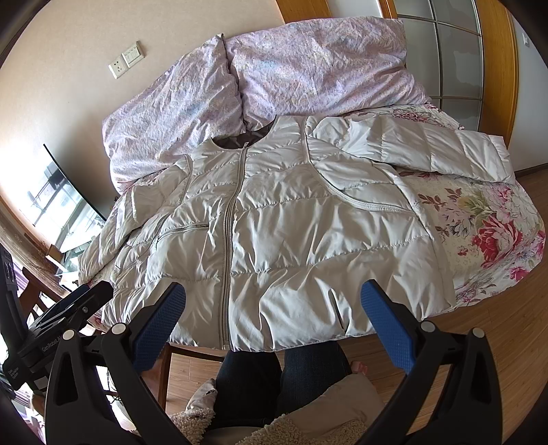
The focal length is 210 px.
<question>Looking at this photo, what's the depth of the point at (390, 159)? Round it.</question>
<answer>30cm</answer>
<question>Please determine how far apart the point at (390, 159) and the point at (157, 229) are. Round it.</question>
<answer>45cm</answer>
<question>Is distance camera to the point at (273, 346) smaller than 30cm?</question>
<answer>Yes</answer>
